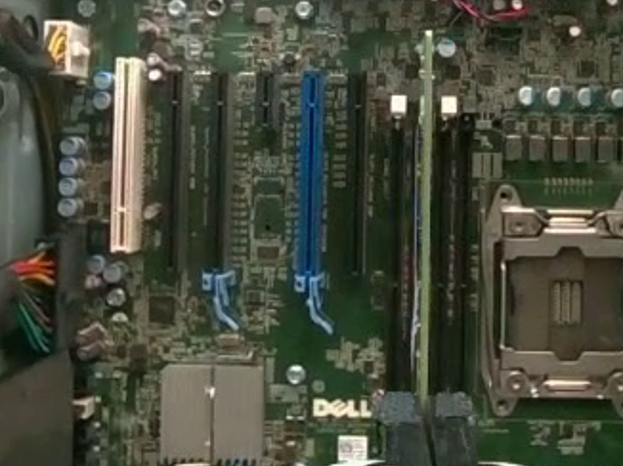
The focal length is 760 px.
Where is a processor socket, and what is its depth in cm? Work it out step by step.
Pixel: (566, 304)
Endpoints: (567, 209), (567, 398)
Apparent span = 398 − 209 = 189 px
True span ≈ 8.4 cm
Depth = focal length × true span / apparent span = 760 × 8.4 / 189 = 33.8 cm
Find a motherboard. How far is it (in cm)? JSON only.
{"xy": [350, 193], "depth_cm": 34.1}
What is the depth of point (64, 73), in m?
0.323
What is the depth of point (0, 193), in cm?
30.7
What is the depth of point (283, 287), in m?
0.340
